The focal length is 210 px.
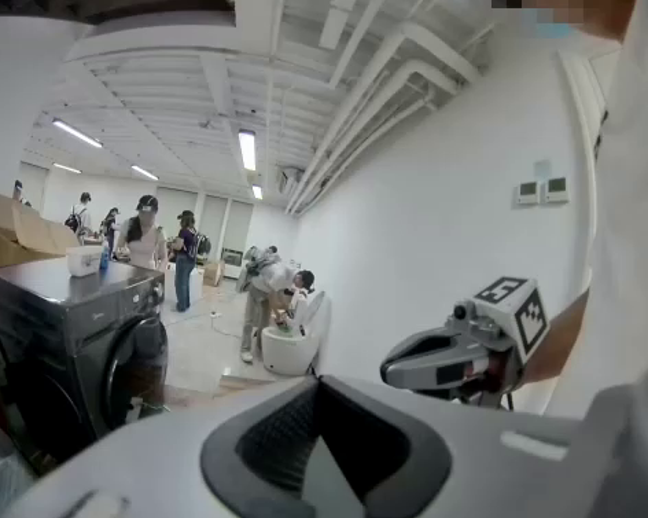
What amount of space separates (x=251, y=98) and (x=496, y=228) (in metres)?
2.503

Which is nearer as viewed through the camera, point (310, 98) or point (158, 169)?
point (310, 98)

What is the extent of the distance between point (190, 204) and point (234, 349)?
383.1 centimetres

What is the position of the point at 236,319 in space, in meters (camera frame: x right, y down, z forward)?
(-1.507, 1.038, 3.301)

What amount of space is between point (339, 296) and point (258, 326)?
1.090 metres

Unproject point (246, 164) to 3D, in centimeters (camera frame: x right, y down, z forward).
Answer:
(-119.3, -150.6, 299.7)

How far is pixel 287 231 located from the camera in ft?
15.854

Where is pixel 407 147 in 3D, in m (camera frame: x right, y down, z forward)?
(0.656, -0.880, 1.497)

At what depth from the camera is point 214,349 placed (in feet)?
7.191

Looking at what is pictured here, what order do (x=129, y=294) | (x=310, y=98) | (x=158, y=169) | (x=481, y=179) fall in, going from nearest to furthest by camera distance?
(x=129, y=294) < (x=481, y=179) < (x=310, y=98) < (x=158, y=169)

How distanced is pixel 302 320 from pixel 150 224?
6.325 feet

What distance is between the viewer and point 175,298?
3247 mm

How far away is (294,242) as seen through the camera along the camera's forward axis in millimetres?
4876

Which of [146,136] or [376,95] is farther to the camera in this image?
[146,136]

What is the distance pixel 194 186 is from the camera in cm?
432.8

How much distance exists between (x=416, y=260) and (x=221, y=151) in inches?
150.70

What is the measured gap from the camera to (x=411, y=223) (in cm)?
132.8

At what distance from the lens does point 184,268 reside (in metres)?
2.794

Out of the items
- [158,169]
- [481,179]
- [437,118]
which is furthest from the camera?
[158,169]

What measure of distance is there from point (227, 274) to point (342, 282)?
3.594 meters

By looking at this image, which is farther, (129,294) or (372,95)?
(372,95)

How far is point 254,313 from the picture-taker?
2.375 m

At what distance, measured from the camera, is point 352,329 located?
1.734 meters
